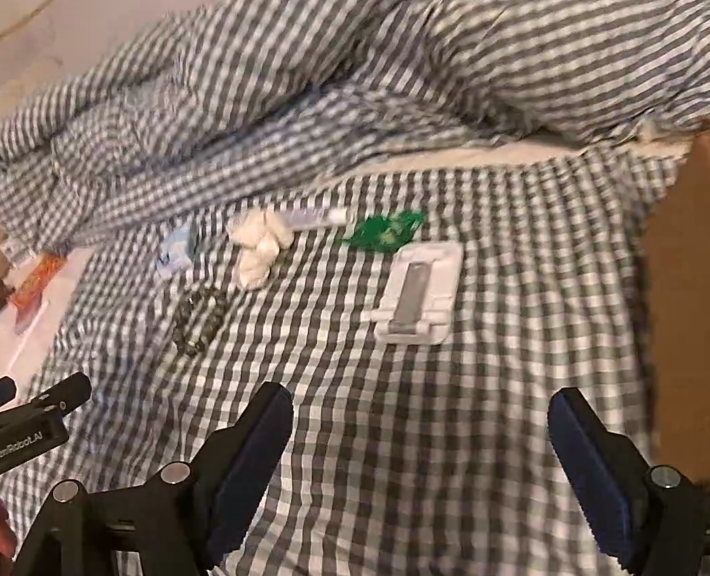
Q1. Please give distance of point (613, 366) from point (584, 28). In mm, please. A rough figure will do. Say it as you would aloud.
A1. three hundred thirty-three millimetres

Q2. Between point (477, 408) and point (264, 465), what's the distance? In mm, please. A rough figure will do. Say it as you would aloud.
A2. two hundred nineteen millimetres

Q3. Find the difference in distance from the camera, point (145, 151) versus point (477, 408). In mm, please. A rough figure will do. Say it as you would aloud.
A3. two hundred thirty-eight millimetres

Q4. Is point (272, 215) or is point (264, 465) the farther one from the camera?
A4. point (272, 215)

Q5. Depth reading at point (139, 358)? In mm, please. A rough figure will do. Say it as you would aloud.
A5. four hundred eighteen millimetres

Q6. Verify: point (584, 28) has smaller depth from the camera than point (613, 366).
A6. no

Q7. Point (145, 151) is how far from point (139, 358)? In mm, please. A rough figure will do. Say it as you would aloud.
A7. two hundred eighty-nine millimetres

